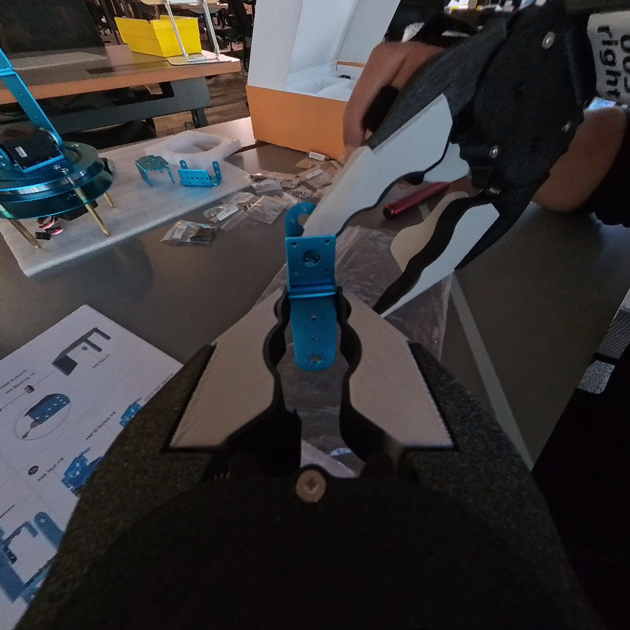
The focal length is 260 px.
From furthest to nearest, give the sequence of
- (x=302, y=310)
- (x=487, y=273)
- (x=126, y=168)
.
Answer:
(x=126, y=168) → (x=487, y=273) → (x=302, y=310)

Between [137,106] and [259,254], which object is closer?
[259,254]

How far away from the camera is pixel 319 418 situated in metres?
0.191

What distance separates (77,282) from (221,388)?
0.302 m

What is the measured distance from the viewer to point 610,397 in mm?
200

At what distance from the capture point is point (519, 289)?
10.85 inches

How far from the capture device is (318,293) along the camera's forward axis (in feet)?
0.427

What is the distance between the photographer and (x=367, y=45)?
0.599m

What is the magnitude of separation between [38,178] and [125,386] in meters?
0.225

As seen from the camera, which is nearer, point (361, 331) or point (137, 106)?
point (361, 331)

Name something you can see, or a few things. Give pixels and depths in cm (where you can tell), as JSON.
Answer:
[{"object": "white illustrated instruction sheet", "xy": [68, 392], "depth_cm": 20.0}, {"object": "crinkled clear plastic bag", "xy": [369, 266]}, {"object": "blue anodised metal bracket", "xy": [311, 300], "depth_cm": 13.2}, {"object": "grey counter", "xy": [204, 296], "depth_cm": 26.5}]

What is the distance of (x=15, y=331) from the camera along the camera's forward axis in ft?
0.770

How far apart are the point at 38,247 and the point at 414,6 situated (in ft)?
8.789

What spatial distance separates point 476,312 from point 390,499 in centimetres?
25.3

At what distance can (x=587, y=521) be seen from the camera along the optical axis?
0.162 metres

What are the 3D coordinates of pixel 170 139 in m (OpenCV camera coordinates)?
(-0.259, -0.315, 0.474)

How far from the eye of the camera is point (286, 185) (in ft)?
1.346

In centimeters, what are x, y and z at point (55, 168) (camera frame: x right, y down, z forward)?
(-26.0, -14.7, 26.5)
